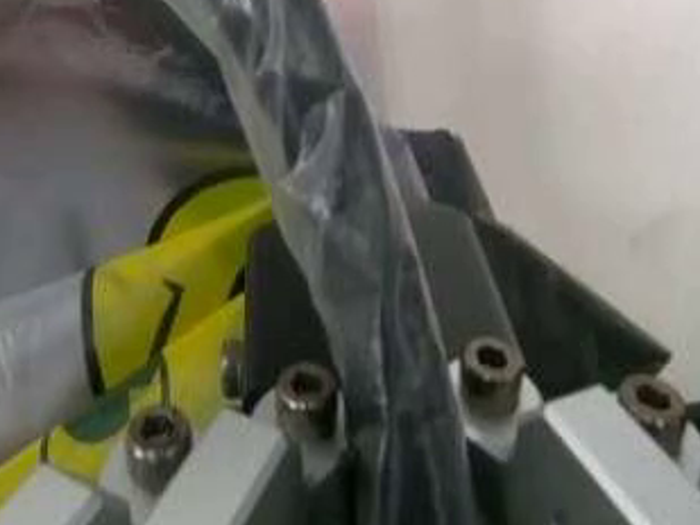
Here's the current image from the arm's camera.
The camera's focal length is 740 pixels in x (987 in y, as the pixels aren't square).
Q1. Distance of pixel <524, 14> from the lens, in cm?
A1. I'd estimate 40.3 centimeters.

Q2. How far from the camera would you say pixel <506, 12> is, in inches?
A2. 15.8 inches, roughly.

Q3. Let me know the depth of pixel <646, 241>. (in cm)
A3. The camera is 46.4 centimeters from pixel <646, 241>.

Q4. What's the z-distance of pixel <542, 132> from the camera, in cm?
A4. It's about 43.1 centimeters away.

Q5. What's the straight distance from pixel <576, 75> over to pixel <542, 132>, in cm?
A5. Just about 3.0 centimeters.

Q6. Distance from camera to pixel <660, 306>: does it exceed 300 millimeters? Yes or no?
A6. Yes.

